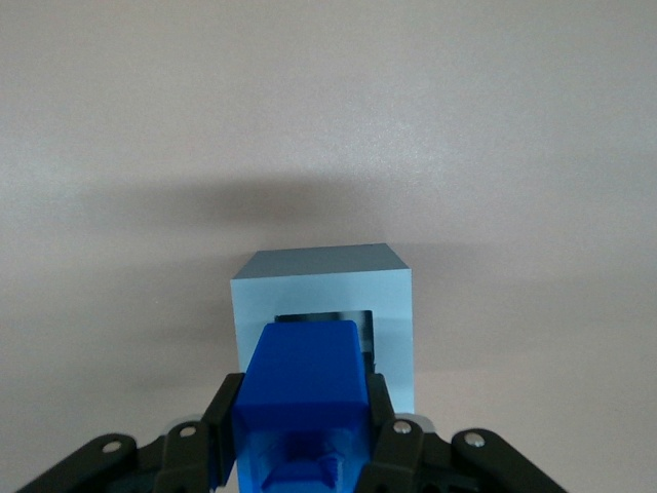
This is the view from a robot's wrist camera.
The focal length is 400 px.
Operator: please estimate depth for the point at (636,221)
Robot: 11.0in.
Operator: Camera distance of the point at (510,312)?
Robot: 11.3in.
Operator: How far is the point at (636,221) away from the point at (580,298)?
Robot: 2.6in.
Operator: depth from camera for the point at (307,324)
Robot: 7.5in.
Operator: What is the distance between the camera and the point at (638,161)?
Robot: 10.7in.
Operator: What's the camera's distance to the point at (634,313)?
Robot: 11.4in.
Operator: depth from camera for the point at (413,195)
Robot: 10.7in.
